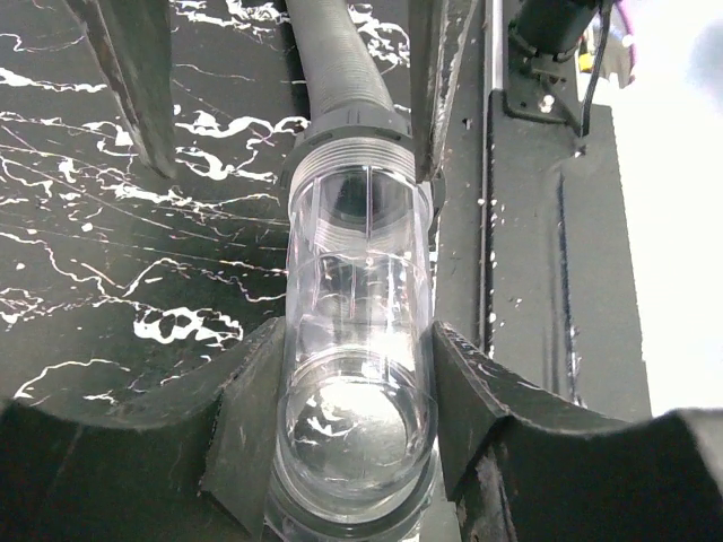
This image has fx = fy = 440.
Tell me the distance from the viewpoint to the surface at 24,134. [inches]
13.2 in from the camera.
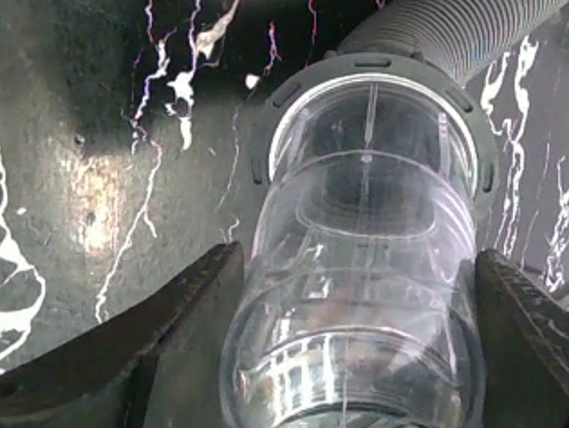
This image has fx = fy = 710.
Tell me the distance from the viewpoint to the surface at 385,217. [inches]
5.7 in from the camera.
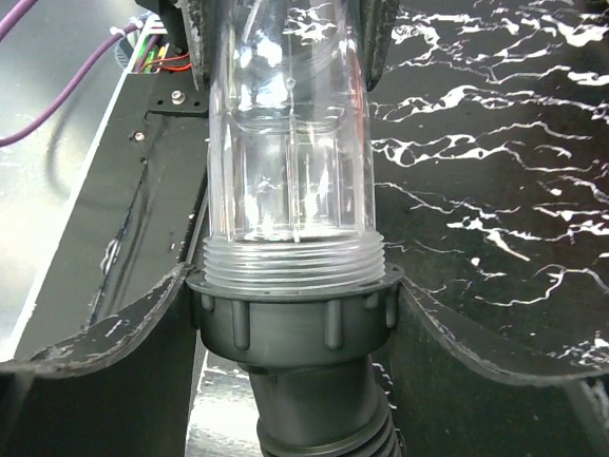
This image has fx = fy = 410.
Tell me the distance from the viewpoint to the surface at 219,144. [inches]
4.6 in from the camera.
